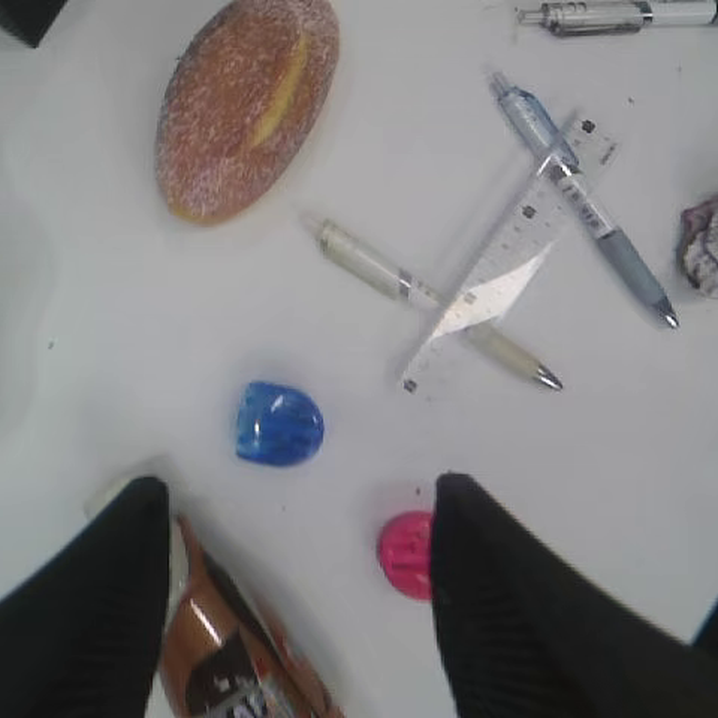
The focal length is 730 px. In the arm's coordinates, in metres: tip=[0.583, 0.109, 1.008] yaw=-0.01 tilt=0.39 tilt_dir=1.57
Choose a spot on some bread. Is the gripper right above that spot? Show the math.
Bread: at (249, 86)
Where the gripper would land: (297, 415)
Error right in the picture ≈ -0.021 m
Error up in the picture ≈ 0.137 m
Picture right, in the arm's axes = (cos(yaw), sin(yaw)) = (cos(-0.01), sin(-0.01)) = (1.000, -0.010)
Picture up, in the arm's axes = (-sin(yaw), cos(yaw)) = (0.010, 1.000)
Move = error right × picture right + error up × picture up = -0.021 × (1.000, -0.010) + 0.137 × (0.010, 1.000) = (-0.020, 0.137) m
Goal = tip + move = (0.583, 0.109) + (-0.020, 0.137) = (0.563, 0.246) m
Distance to move = √((-0.020)² + 0.137²) = 0.138 m
Lined up (within 0.02 m)? 0.138 ≥ 0.02, so no
